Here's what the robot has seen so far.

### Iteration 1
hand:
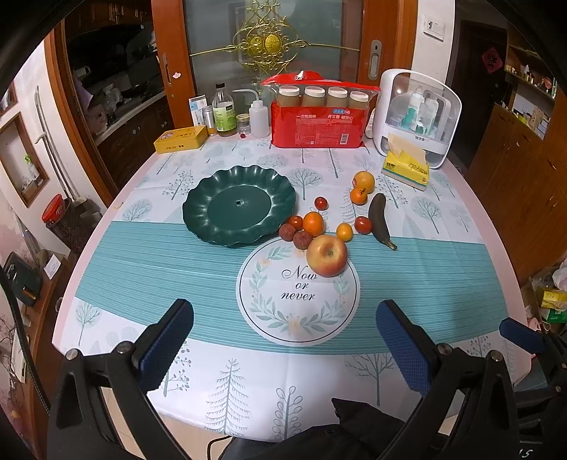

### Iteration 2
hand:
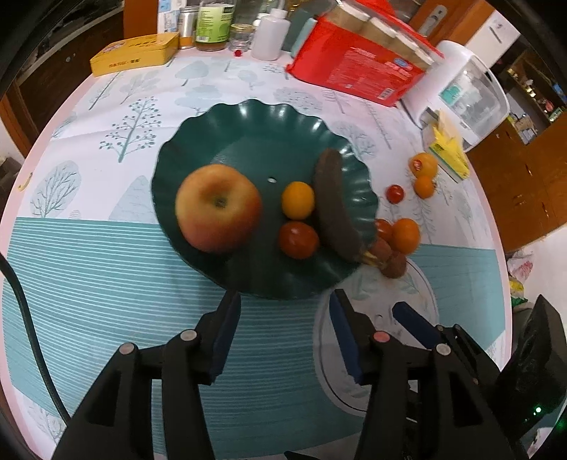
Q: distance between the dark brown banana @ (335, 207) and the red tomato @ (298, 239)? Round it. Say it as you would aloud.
five centimetres

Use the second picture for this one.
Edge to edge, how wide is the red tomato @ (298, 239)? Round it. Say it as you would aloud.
four centimetres

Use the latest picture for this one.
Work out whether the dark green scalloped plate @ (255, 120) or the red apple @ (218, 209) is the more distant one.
the dark green scalloped plate

